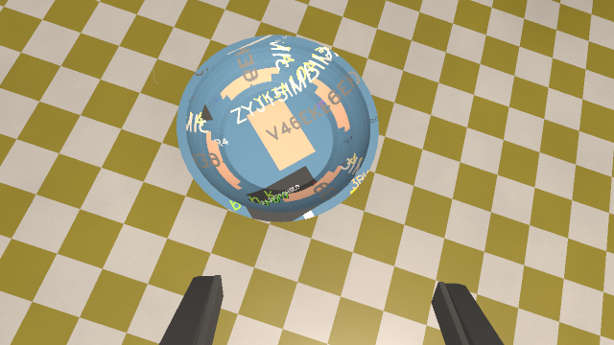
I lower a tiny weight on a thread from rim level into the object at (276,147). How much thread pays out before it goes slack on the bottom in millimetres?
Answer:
19 mm
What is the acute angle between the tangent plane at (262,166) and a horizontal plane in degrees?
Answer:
0 deg
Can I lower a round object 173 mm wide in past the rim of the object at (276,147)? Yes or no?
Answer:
no
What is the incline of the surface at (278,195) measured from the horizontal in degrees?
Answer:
47 deg
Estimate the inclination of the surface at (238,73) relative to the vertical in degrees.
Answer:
38 deg
